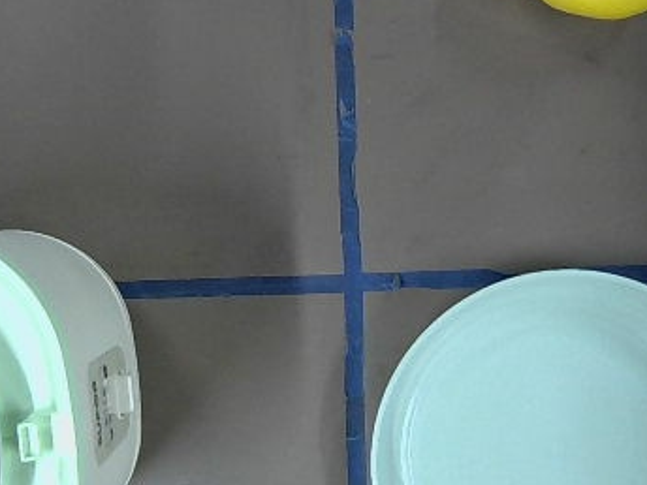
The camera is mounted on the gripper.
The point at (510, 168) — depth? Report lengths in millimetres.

474

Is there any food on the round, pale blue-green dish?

No, the visible part of the dish is empty.

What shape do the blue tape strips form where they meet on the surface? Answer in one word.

Cross

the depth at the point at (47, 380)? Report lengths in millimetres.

312

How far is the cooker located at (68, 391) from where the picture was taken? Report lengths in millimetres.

314

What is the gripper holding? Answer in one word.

Nothing

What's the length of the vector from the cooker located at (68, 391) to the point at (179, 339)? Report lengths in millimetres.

163

